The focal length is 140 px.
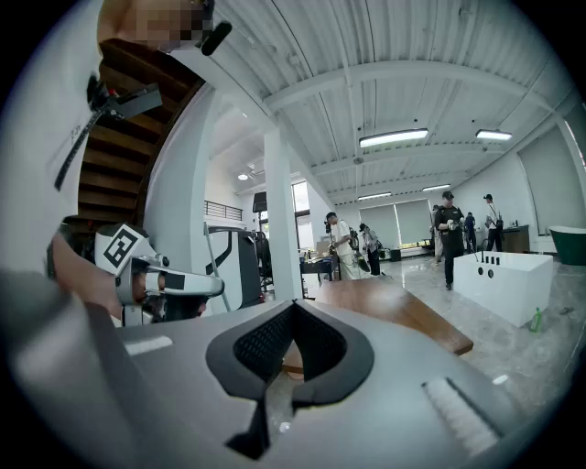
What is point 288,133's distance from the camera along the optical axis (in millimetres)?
1858

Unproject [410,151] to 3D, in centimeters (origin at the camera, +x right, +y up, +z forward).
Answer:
(242.9, 166.8, 214.2)

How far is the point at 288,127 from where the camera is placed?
5.914 ft

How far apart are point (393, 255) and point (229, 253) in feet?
16.830

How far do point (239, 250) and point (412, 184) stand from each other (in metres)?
5.177

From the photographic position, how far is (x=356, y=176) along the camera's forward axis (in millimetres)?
3243

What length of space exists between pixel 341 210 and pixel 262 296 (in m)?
4.476

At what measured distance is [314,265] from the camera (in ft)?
5.999

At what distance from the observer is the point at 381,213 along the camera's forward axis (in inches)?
174.34

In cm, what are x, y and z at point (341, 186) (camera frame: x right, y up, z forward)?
(151.7, 143.9, 420.7)

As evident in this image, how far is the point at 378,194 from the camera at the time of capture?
4.146 m

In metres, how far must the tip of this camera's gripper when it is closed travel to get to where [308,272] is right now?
1.845

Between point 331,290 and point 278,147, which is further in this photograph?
point 278,147

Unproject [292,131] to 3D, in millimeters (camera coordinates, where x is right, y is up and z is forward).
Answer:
(-39, 1574, 1902)

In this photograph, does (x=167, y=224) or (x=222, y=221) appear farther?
(x=222, y=221)

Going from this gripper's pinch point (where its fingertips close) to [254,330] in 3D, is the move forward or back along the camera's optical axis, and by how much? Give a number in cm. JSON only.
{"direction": "back", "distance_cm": 3.8}

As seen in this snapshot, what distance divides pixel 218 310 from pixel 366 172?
420.3 cm

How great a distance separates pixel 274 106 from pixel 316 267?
2088 mm

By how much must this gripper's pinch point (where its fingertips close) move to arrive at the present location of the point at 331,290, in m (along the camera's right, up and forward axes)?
(0.286, -0.401, 0.870)

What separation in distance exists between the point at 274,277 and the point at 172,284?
4.503 ft

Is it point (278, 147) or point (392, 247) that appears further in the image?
point (392, 247)

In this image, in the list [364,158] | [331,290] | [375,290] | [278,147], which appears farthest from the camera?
[364,158]

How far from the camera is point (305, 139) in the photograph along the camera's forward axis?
216.0 centimetres

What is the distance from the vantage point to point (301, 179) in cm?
623.4

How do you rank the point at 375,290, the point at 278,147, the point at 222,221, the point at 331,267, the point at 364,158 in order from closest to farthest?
the point at 375,290 → the point at 278,147 → the point at 331,267 → the point at 364,158 → the point at 222,221

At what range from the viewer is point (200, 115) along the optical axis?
35.54 inches

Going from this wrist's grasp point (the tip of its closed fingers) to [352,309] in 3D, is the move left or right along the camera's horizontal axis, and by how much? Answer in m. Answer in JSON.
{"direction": "right", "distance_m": 0.310}
